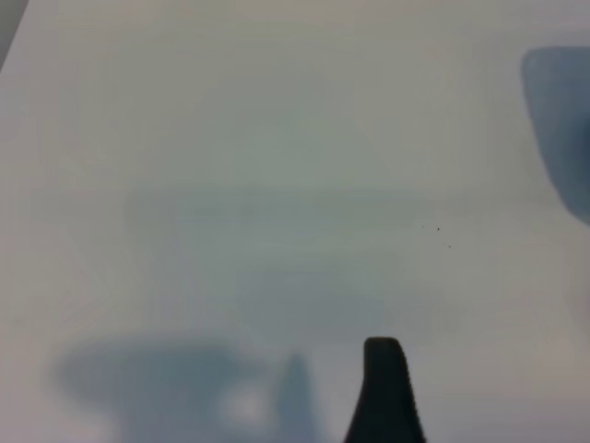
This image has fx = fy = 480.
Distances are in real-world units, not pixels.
pixel (11,89)–pixel (261,405) distance:
34.9 cm
lens-to-pixel (193,31) distance:
46.5 cm
sensor-to-pixel (11,89) distance:
42.5 cm
farther of pixel (570,373) and pixel (17,77):
Pixel (17,77)
farther from lens, pixel (261,405) or pixel (537,241):
Pixel (537,241)
camera range to pixel (473,290):
33.9 cm
